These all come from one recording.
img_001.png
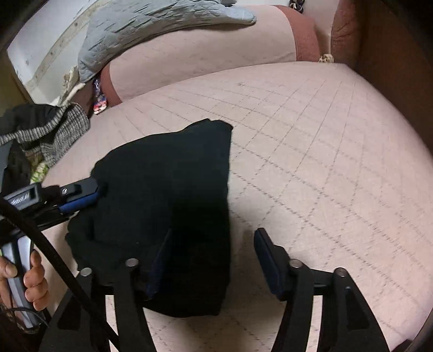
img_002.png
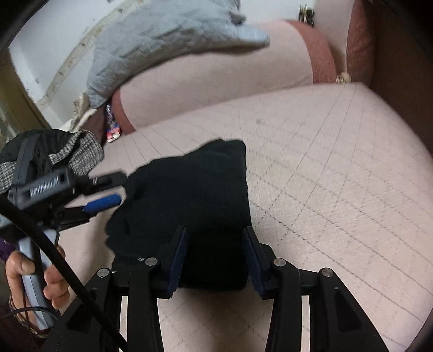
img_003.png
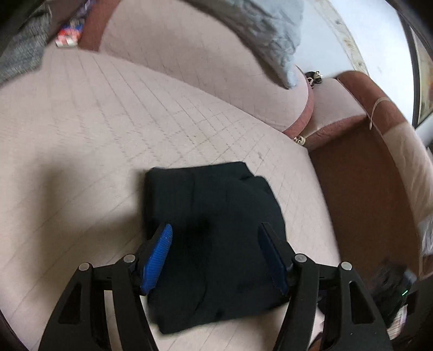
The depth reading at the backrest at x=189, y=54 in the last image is 0.298 m.
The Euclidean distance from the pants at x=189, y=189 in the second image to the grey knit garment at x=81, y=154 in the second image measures 0.578 m.
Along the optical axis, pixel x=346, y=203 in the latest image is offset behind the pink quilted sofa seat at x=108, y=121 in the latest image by 0.315 m.
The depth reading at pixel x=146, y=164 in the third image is 0.189 m.
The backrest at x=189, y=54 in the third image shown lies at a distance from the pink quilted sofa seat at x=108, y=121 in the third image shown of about 0.257 m.
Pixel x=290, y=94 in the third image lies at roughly 0.425 m from the camera.
